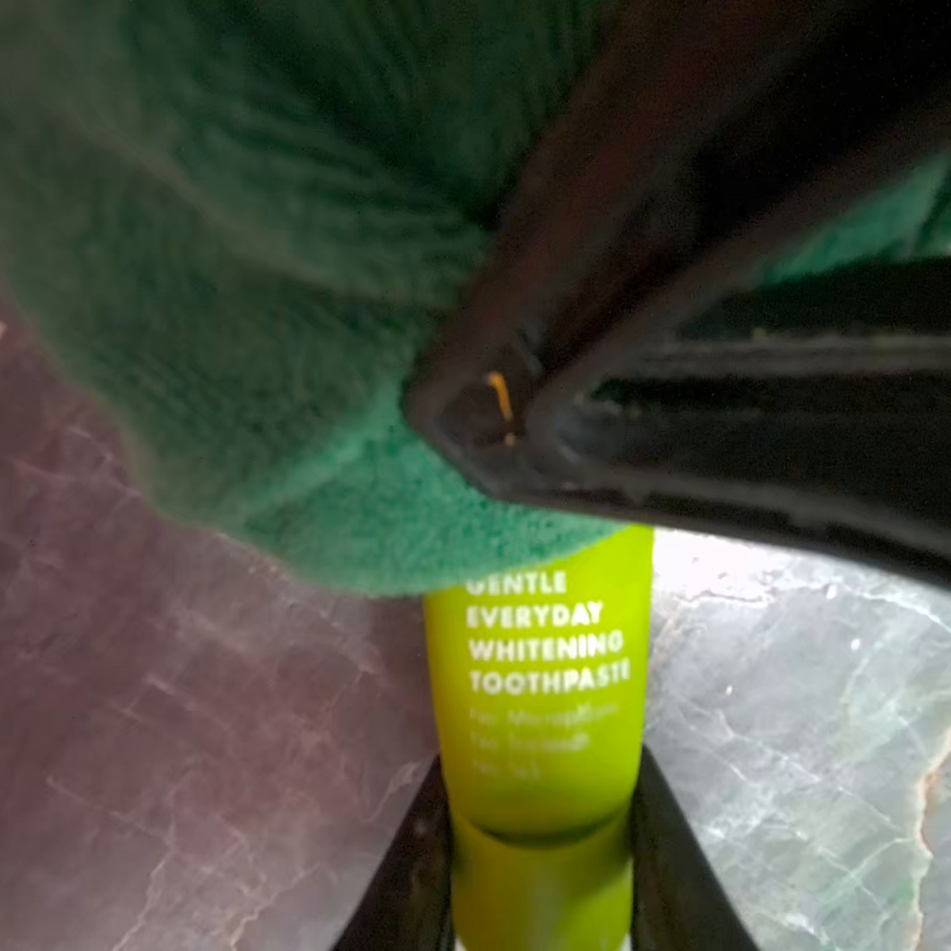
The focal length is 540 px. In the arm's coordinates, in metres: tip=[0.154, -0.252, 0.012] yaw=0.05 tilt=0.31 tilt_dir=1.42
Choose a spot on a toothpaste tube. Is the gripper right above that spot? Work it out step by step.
Toothpaste tube: at (540, 699)
Where the gripper would land: (542, 774)
Error right in the image ≈ -0.002 m
Error up in the image ≈ 0.026 m
Image right, in the arm's axes = (cos(yaw), sin(yaw)) = (cos(0.05), sin(0.05)) = (0.999, 0.050)
Image up, in the arm's axes = (-sin(yaw), cos(yaw)) = (-0.050, 0.999)
Move = error right · image right + error up · image up = -0.002 · (0.999, 0.050) + 0.026 · (-0.050, 0.999) = (-0.003, 0.026) m
Target = tip + move = (0.154, -0.252) + (-0.003, 0.026) = (0.151, -0.226) m
Length of the move = √((-0.003)² + 0.026²) = 0.026 m
Lined up (within 0.02 m)? 0.026 ≥ 0.02, so no
